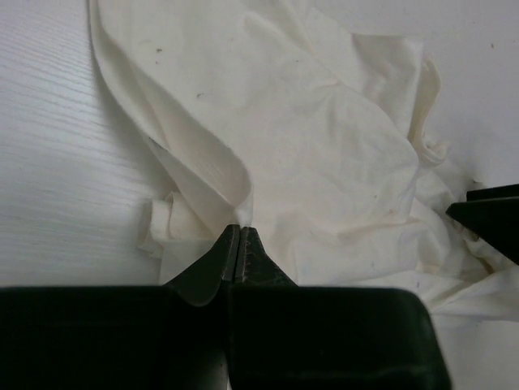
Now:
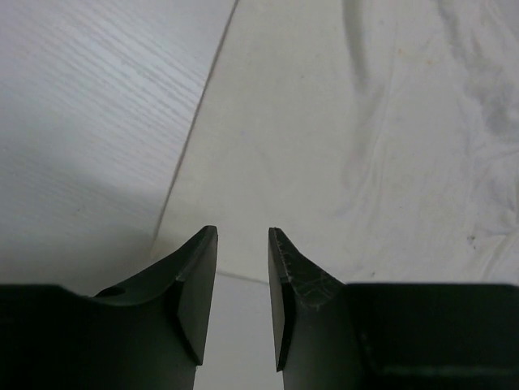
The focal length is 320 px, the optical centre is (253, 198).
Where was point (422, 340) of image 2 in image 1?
on the gripper
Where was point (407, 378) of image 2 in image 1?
on the gripper
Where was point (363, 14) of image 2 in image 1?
out of view
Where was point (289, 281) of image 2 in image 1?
on the gripper
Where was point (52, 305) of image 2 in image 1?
on the gripper
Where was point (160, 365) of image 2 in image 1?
on the gripper
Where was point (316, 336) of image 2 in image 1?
on the gripper
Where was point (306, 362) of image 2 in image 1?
on the gripper
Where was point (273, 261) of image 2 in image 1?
on the gripper
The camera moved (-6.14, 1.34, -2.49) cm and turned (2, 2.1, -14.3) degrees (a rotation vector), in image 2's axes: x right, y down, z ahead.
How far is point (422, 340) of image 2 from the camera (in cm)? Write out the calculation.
Same point in image 1: it moves with the camera, so can't triangulate
Depth by eye ≈ 3.1 cm
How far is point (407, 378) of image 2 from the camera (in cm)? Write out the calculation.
Same point in image 1: it moves with the camera, so can't triangulate
Depth by eye ≈ 2.9 cm
